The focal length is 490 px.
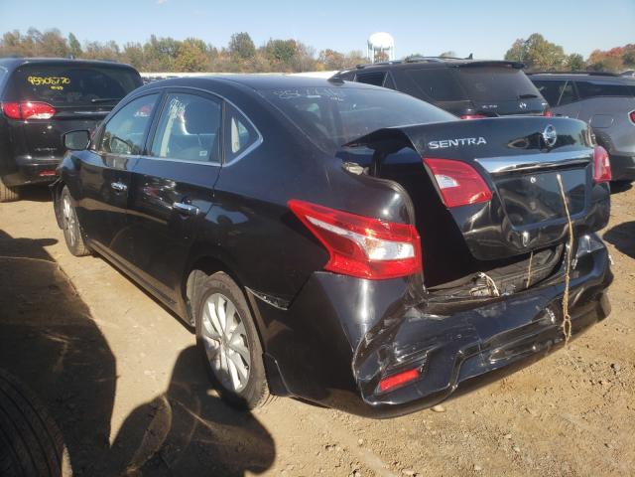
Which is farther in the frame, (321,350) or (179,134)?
(179,134)

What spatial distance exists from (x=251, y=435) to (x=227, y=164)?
1343mm

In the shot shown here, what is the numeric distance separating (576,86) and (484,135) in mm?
6450

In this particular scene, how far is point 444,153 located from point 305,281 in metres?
0.74

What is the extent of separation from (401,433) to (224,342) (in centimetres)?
100

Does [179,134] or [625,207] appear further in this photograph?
[625,207]

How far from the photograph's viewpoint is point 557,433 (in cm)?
236

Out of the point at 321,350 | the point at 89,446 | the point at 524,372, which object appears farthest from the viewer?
the point at 524,372

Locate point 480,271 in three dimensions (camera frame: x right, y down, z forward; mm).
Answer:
(810, 165, 2418)

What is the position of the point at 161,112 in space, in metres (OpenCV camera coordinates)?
(-1.01, -0.81, 3.14)

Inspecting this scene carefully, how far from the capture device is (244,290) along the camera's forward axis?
91.2 inches

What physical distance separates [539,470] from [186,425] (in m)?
1.66

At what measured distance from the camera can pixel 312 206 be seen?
194 centimetres

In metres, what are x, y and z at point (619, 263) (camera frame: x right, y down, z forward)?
(2.76, 0.23, 4.45)

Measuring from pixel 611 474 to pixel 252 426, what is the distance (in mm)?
1635

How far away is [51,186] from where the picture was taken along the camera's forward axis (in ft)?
16.6

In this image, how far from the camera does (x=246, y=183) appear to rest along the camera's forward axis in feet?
7.45

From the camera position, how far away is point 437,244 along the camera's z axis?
2361 mm

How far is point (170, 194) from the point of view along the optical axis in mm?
2756

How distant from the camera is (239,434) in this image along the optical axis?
7.84ft

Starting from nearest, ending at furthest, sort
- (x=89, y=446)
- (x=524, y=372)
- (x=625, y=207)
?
1. (x=89, y=446)
2. (x=524, y=372)
3. (x=625, y=207)

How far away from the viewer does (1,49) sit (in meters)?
54.3
